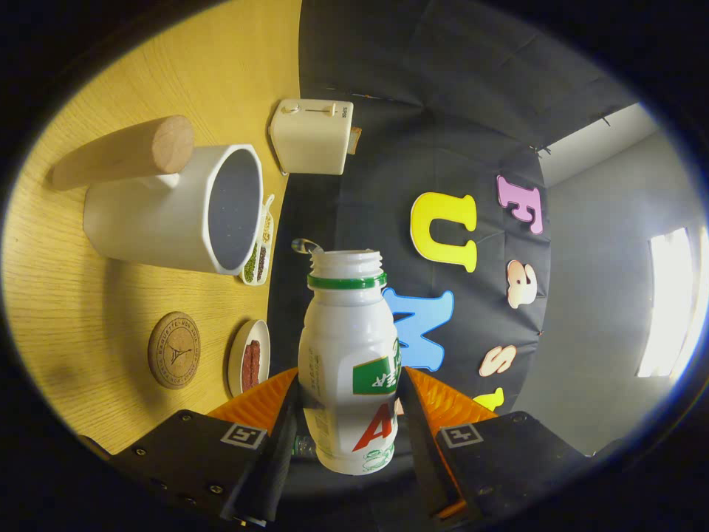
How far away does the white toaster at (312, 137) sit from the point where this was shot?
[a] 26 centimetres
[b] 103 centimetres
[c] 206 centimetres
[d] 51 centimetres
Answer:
[d]
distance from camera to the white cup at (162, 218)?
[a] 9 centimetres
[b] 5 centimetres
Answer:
[a]
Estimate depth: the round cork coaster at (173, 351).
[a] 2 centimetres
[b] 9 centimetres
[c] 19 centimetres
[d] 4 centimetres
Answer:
[c]
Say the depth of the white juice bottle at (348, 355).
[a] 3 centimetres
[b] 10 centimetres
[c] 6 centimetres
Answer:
[b]
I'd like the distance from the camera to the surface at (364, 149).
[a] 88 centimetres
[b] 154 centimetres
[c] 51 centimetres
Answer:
[a]
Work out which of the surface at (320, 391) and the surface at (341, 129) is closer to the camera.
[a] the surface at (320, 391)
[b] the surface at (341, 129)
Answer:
[a]
